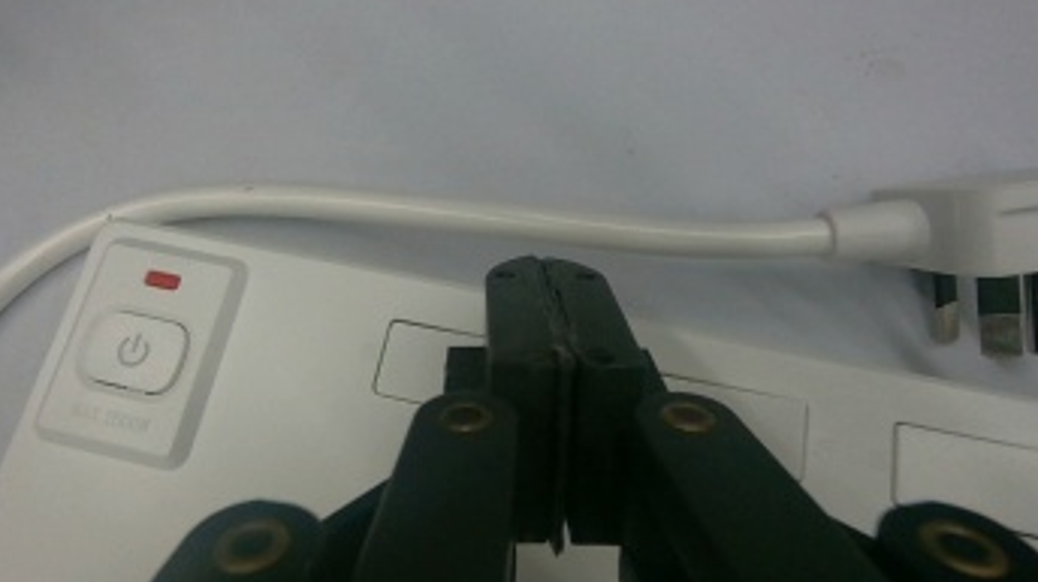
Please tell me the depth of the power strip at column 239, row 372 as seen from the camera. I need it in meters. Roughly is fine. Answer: 0.12
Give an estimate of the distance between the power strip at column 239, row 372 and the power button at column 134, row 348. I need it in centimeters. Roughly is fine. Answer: 2
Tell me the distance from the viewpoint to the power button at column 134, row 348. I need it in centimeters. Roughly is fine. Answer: 12
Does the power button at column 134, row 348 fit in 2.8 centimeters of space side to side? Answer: yes
